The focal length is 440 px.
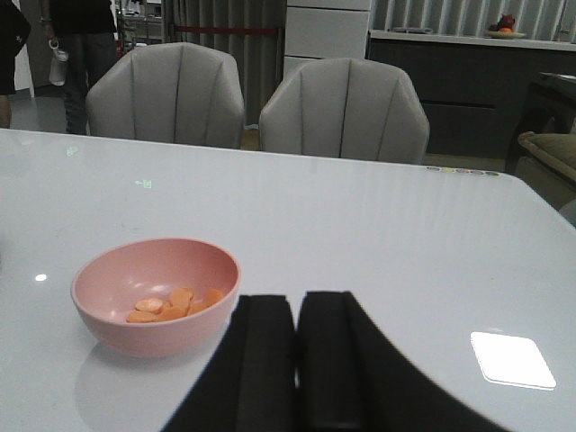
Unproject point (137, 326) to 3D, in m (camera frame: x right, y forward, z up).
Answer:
(-0.109, 0.313, -0.084)

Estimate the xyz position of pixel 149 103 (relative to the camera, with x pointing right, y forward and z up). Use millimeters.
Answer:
(-439, 1371, 318)

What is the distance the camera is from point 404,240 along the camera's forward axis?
58.0 centimetres

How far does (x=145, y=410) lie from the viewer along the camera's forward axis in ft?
1.040

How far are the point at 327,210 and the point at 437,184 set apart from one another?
24.4 cm

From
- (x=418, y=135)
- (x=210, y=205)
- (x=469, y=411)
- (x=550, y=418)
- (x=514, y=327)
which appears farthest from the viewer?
(x=418, y=135)

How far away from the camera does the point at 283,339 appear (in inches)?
3.66

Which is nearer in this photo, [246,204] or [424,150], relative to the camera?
[246,204]

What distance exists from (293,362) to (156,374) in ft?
0.974

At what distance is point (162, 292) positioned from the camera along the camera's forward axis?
41.8cm

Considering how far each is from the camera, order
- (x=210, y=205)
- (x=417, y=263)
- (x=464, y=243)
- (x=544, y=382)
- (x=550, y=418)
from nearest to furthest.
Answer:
(x=550, y=418) < (x=544, y=382) < (x=417, y=263) < (x=464, y=243) < (x=210, y=205)

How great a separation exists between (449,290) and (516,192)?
0.379m

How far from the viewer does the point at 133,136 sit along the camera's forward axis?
1.372m

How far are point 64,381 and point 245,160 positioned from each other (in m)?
0.578

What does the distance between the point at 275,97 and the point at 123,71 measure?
47.1cm

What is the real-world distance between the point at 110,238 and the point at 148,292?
0.169 m

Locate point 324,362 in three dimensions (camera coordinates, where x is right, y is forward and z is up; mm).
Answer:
(7, 89, -31)

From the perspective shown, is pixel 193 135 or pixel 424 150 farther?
pixel 193 135

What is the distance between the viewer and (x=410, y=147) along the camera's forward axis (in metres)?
1.228

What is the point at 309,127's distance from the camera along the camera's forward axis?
51.95 inches

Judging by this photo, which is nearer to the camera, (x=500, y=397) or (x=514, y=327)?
(x=500, y=397)

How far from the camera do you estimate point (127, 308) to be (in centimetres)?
39.5

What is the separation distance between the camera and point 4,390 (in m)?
0.329
